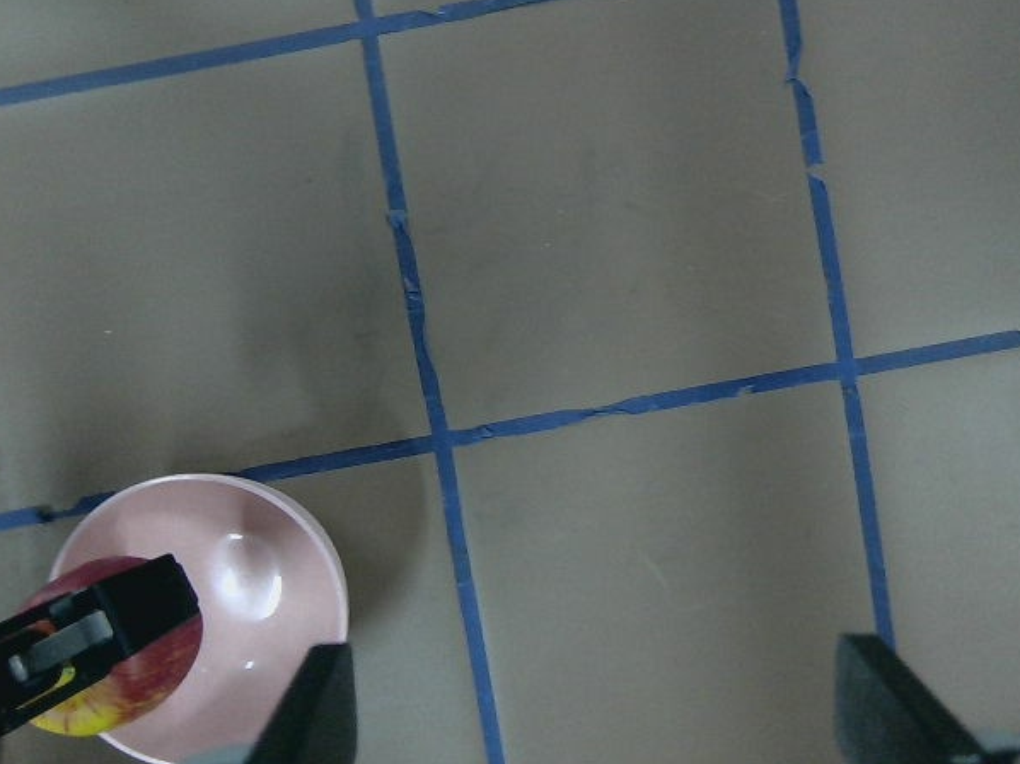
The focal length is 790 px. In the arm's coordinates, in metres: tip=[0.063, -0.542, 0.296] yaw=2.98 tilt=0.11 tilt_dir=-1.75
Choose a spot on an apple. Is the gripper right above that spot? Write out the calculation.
Apple: pixel (142, 679)
Spot straight below the gripper: (553, 480)
Offset right in the picture ≈ -0.170 m
Offset up in the picture ≈ -0.061 m
Picture right, in the arm's axes = (cos(yaw), sin(yaw)) = (cos(2.98), sin(2.98)) = (-0.987, 0.161)
Picture up, in the arm's axes = (-sin(yaw), cos(yaw)) = (-0.161, -0.987)
Move = offset right × picture right + offset up × picture up = -0.170 × (-0.987, 0.161) + (-0.061) × (-0.161, -0.987) = (0.178, 0.033) m
Goal = tip + move = (0.063, -0.542) + (0.178, 0.033) = (0.241, -0.509) m
Length of the move = √(0.178² + 0.033²) = 0.181 m
Lined up (within 0.02 m)? 0.181 ≥ 0.02, so no
